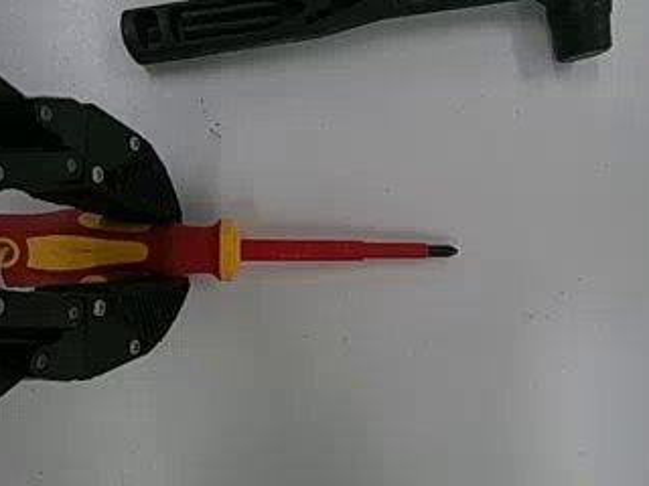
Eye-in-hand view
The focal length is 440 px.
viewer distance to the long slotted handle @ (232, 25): 173 millimetres
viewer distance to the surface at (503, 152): 207 millimetres
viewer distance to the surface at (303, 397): 211 millimetres
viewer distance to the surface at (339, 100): 195 millimetres
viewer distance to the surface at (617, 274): 222 millimetres
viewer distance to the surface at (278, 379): 208 millimetres
